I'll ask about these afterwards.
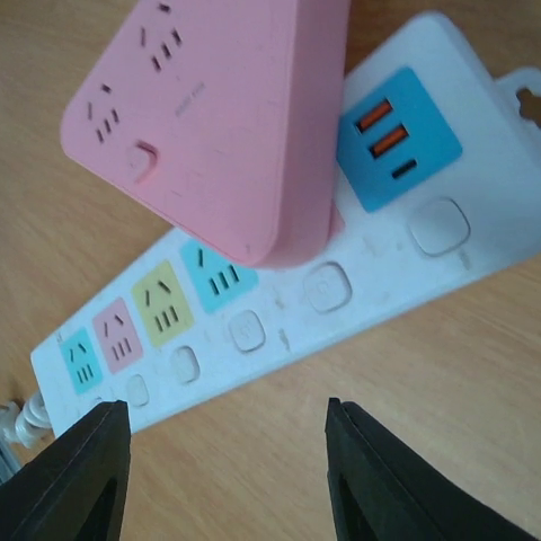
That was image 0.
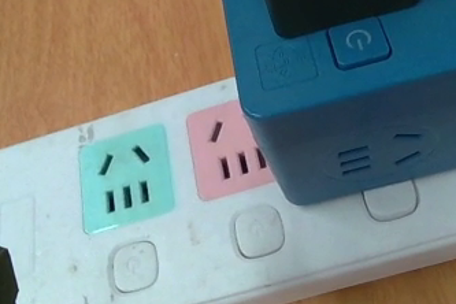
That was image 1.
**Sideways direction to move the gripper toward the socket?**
left

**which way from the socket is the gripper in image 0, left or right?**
left

